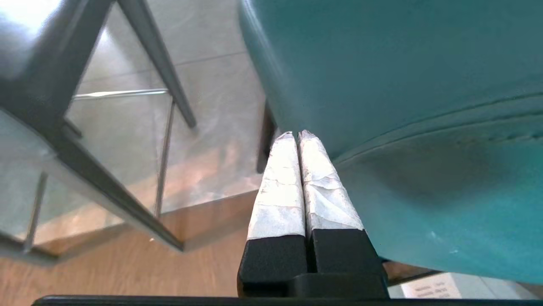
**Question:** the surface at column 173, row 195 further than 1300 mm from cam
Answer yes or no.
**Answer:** No

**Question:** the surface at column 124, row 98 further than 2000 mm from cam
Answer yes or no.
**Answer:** No

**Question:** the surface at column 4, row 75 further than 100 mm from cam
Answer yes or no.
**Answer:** Yes

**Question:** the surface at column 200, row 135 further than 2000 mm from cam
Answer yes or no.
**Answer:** No

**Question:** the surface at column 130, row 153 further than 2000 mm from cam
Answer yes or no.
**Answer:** No

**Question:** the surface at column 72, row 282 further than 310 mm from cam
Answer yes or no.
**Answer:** Yes

